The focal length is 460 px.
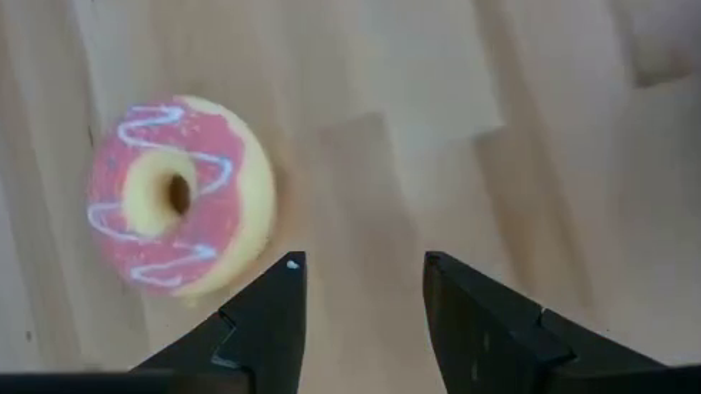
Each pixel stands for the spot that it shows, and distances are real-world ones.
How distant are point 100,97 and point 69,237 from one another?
0.07 metres

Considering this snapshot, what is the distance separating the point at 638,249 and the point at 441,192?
0.231 feet

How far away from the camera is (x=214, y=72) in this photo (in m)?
0.20

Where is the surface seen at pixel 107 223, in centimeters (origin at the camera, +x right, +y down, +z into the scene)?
(-9.9, 1.1, 18.5)

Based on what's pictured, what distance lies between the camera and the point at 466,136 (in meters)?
0.18

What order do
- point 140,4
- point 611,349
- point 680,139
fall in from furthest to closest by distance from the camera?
1. point 140,4
2. point 680,139
3. point 611,349

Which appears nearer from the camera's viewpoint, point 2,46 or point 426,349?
point 426,349

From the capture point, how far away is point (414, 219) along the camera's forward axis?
184 millimetres

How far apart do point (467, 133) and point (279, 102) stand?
7.8 centimetres

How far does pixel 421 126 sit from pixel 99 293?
0.17 m

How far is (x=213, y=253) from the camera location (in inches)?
6.85

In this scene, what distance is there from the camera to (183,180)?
188 millimetres

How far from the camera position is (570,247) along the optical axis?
17.1 centimetres

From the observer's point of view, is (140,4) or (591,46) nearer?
(591,46)

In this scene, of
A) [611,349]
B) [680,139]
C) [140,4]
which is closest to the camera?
[611,349]

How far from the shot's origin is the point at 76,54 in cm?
22.2

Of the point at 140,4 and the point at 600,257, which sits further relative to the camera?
the point at 140,4

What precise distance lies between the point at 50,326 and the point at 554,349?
0.25 meters

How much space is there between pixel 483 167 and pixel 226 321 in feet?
0.43

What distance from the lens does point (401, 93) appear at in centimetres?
18.4

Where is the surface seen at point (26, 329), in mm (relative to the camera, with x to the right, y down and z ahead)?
(-172, 70, 238)

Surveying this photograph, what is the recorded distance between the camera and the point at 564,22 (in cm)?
16.8

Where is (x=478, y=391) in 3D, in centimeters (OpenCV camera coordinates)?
(2.1, 3.3, 7.8)
